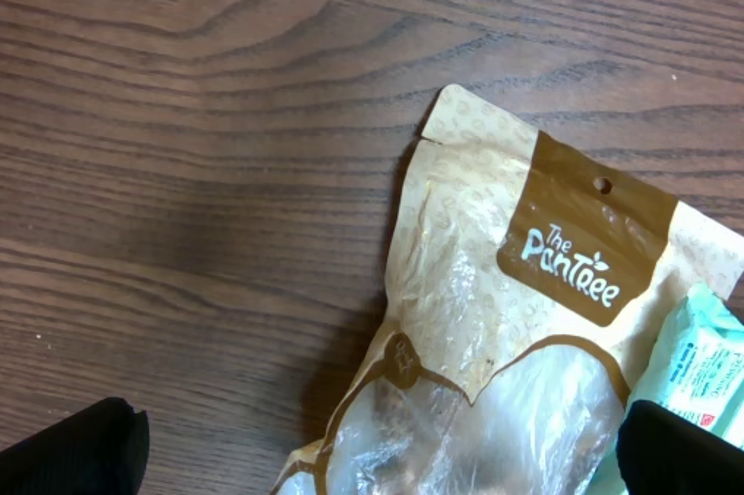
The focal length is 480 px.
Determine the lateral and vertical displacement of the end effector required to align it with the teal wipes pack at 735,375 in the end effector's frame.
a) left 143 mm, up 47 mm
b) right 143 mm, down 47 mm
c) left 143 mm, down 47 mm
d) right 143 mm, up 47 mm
b
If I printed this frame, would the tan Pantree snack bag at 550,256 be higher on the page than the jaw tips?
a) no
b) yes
b
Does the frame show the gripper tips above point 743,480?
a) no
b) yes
b
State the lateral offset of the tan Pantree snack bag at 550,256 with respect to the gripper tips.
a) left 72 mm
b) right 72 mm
b
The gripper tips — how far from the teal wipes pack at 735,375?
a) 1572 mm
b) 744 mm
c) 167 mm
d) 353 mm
c
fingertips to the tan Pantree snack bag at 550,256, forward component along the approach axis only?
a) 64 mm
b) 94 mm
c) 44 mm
b
